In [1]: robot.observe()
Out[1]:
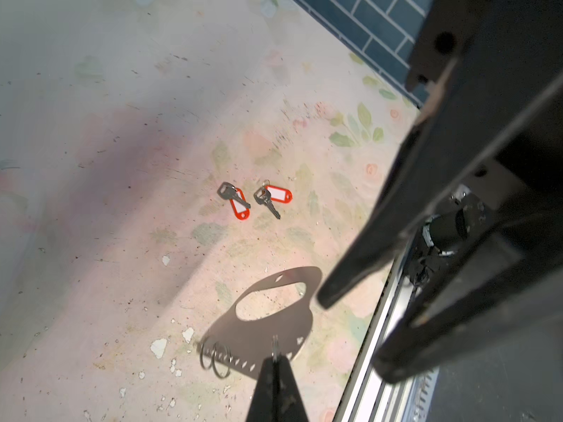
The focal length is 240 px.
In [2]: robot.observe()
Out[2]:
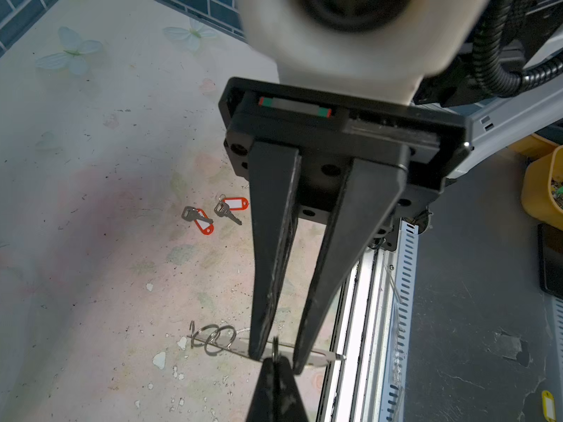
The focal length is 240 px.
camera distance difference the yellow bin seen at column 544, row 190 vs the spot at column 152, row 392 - 251 mm
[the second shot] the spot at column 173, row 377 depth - 317 mm
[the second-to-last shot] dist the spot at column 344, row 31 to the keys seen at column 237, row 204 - 487 mm
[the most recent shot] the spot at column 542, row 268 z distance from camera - 538 mm
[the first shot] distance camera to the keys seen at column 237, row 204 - 357 mm
